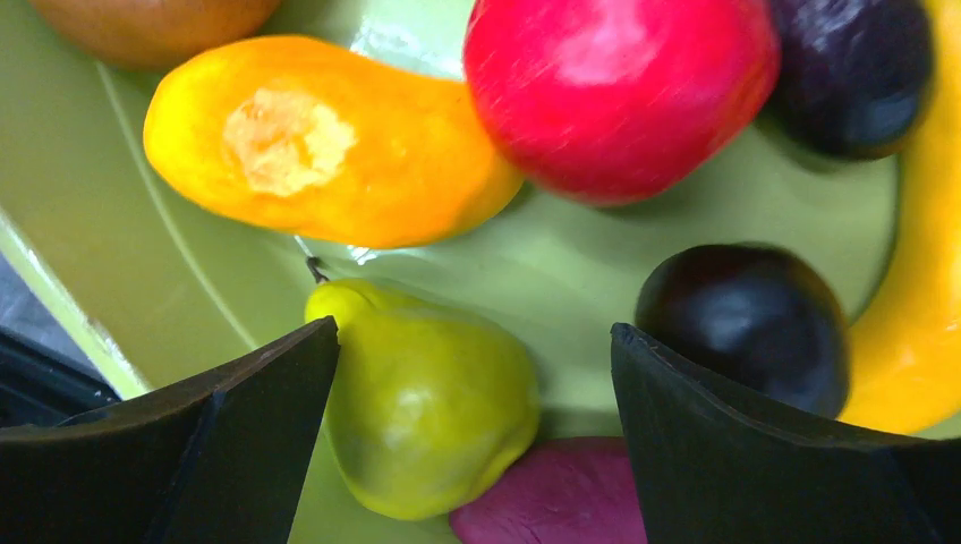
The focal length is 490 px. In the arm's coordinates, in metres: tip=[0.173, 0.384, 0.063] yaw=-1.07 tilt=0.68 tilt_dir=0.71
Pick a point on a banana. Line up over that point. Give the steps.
Banana: at (906, 331)
Spot straight below the gripper: (470, 331)
Gap right in the picture ≈ 0.133 m
Gap up in the picture ≈ 0.000 m
Picture right, in the arm's axes = (cos(yaw), sin(yaw)) = (cos(-1.07), sin(-1.07)) = (0.480, -0.877)
Picture up, in the arm's axes = (-sin(yaw), cos(yaw)) = (0.877, 0.480)
Move = gap right * picture right + gap up * picture up = 0.133 * (0.480, -0.877) + 0.000 * (0.877, 0.480) = (0.064, -0.117) m
New position = tip + move = (0.173, 0.384) + (0.064, -0.117) = (0.237, 0.267) m
Distance to move = sqrt(0.064^2 + (-0.117)^2) = 0.133 m
Lined up to begin with (within 0.02 m)? 0.133 >= 0.02, so no
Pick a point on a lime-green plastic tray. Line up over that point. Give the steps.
Lime-green plastic tray: at (171, 286)
Spot straight below the gripper: (470, 331)
Gap right in the picture ≈ -0.098 m
Gap up in the picture ≈ 0.011 m
Picture right, in the arm's axes = (cos(yaw), sin(yaw)) = (cos(-1.07), sin(-1.07)) = (0.480, -0.877)
Picture up, in the arm's axes = (-sin(yaw), cos(yaw)) = (0.877, 0.480)
Move = gap right * picture right + gap up * picture up = -0.098 * (0.480, -0.877) + 0.011 * (0.877, 0.480) = (-0.037, 0.091) m
New position = tip + move = (0.173, 0.384) + (-0.037, 0.091) = (0.136, 0.475) m
Distance to move = sqrt((-0.037)^2 + 0.091^2) = 0.098 m
Lined up to begin with (within 0.02 m)? 0.098 >= 0.02, so no
